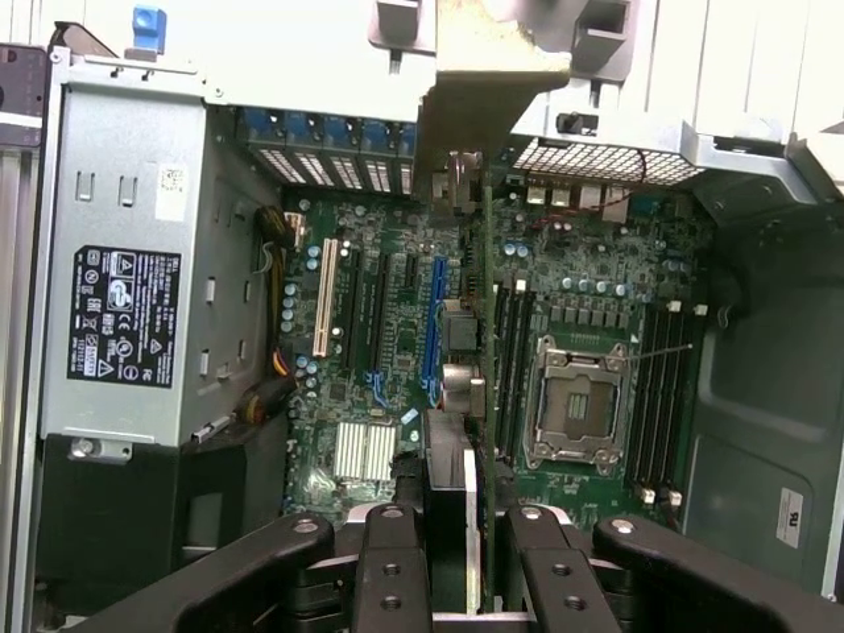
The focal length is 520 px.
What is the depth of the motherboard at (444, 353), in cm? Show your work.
Physical size ≈ 31.5 cm
Edges: (283, 351), (697, 357)
Size in pixels = √((697 − 283)² + (357 − 351)²) = 414 px
Depth = focal length × physical size / size in pixels = 520 × 31.5 / 414 = 39.6 cm
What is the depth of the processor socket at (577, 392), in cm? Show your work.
Physical size ≈ 8.3 cm
Edges: (571, 460), (582, 353)
Size in pixels = √((582 − 571)² + (460 − 353)²) = 108 px
Depth = focal length × physical size / size in pixels = 520 × 8.3 / 108 = 40.0 cm
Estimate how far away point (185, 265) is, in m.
0.245
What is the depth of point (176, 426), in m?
0.248
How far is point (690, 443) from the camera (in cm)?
39.6
